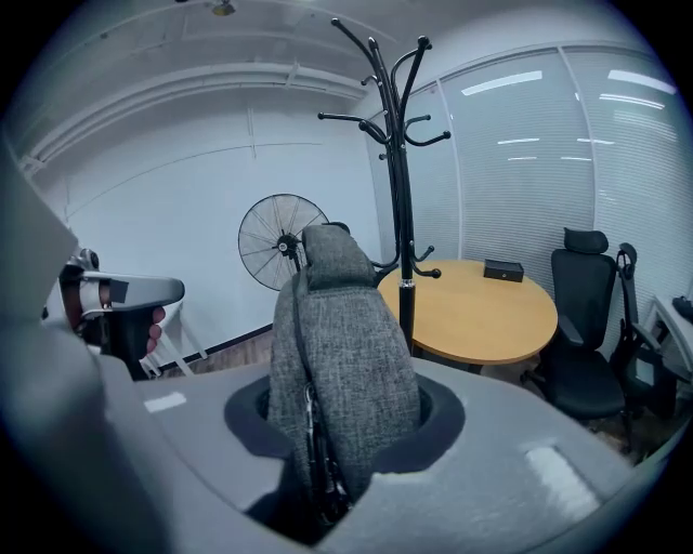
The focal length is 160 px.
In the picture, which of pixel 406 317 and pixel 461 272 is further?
pixel 461 272

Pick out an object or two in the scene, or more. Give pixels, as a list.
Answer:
- backpack (341, 347)

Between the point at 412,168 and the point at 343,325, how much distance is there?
183.0cm

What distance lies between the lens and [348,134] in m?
1.775

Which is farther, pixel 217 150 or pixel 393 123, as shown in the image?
pixel 217 150

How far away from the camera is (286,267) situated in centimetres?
129.8

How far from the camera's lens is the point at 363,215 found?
6.616 feet

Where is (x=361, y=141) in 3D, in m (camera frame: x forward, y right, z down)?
(1.747, 0.185, -1.689)

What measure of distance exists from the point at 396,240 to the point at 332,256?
37.7 cm

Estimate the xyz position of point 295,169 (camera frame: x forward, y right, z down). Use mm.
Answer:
(1596, -574, -1160)

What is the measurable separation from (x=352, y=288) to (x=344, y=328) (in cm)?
2.0

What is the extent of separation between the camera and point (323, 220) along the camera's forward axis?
3.834 ft

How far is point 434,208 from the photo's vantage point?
53.96 inches

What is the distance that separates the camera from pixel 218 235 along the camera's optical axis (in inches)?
53.62

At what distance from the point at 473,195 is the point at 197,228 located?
8.160 ft

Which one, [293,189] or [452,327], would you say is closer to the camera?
[452,327]

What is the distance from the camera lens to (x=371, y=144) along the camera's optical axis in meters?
1.663

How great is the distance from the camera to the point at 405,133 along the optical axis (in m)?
0.308
